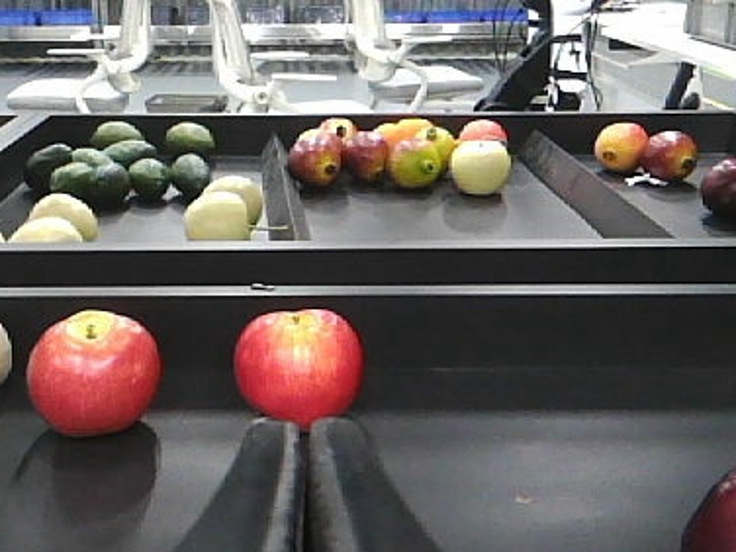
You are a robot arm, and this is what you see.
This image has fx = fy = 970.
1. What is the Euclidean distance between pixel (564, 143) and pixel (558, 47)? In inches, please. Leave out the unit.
30.7
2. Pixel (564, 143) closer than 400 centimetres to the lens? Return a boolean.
True
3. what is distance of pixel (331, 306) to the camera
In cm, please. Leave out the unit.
83.0
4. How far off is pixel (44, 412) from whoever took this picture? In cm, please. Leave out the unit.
70.1
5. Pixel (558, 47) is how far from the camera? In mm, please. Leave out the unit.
2333
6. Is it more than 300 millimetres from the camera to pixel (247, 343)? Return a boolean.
True
